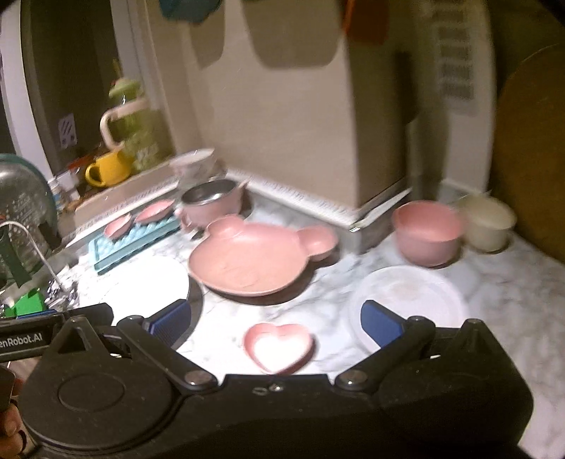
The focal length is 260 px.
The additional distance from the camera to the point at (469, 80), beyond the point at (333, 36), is fifty-seven millimetres.
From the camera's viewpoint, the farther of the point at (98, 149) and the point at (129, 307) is the point at (98, 149).
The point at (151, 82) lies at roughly five hundred sixty millimetres from the camera.
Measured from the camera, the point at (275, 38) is three hundred four millimetres away.
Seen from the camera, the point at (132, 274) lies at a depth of four hundred fifty-four millimetres.
